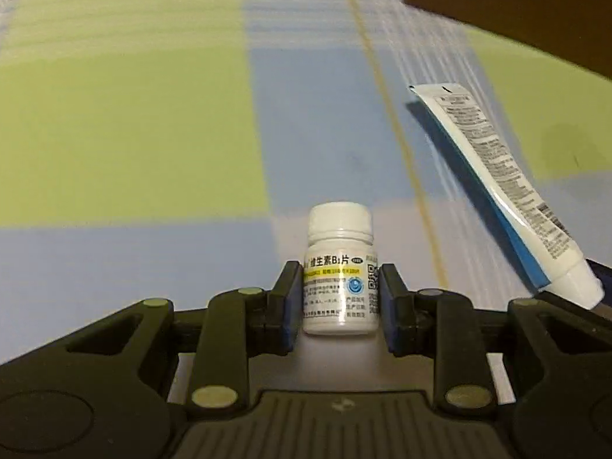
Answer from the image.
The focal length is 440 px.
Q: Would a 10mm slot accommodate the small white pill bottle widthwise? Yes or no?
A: no
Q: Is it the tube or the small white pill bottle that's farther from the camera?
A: the tube
